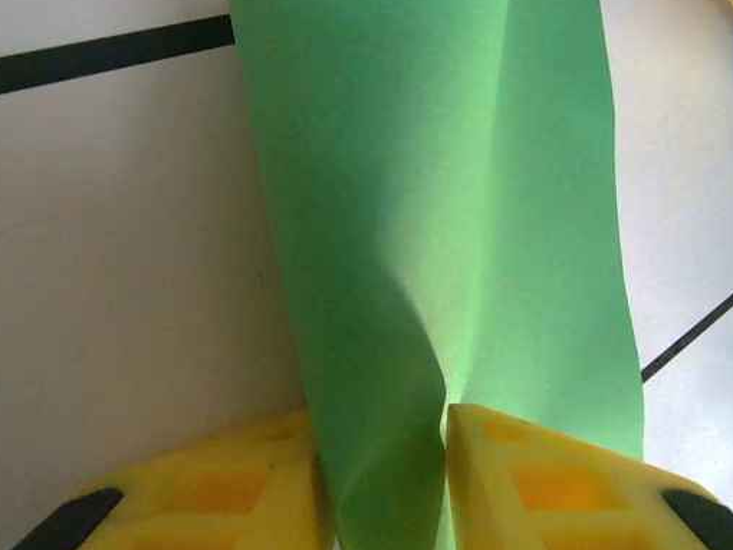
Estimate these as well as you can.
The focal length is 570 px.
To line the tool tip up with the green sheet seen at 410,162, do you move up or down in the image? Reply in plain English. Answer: Up, in its own frame.
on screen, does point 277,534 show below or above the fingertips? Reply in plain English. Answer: Point 277,534 appears below the fingertips in the picture.
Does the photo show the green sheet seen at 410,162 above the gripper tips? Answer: Yes.
